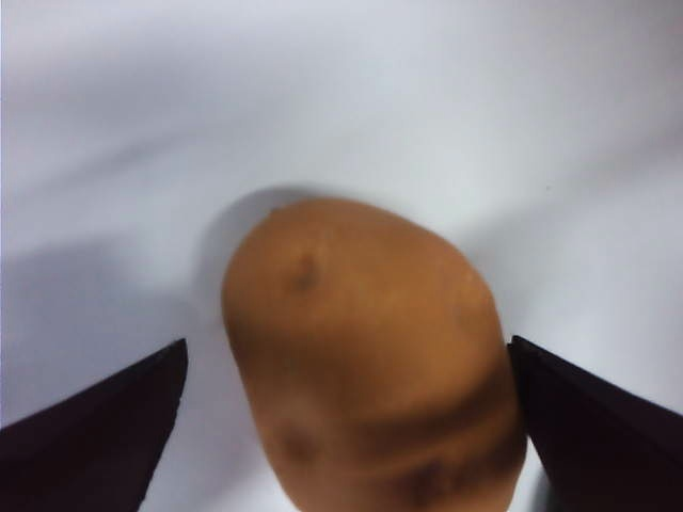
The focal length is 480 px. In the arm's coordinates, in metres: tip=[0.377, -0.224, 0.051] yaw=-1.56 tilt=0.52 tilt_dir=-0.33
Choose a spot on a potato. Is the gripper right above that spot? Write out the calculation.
Potato: pixel (368, 357)
Where the gripper would land: (349, 354)
Gap right in the picture ≈ -0.002 m
Gap up in the picture ≈ 0.001 m
Picture right, in the arm's axes = (cos(yaw), sin(yaw)) = (cos(-1.56), sin(-1.56)) = (0.011, -1.000)
Picture up, in the arm's axes = (-sin(yaw), cos(yaw)) = (1.000, 0.011)
Move = gap right × picture right + gap up × picture up = -0.002 × (0.011, -1.000) + 0.001 × (1.000, 0.011) = (0.001, 0.002) m
New position = tip + move = (0.377, -0.224) + (0.001, 0.002) = (0.378, -0.222) m
Distance to move = √(0.001² + 0.002²) = 0.002 m
Lined up (within 0.02 m)? 0.002 < 0.02, so yes
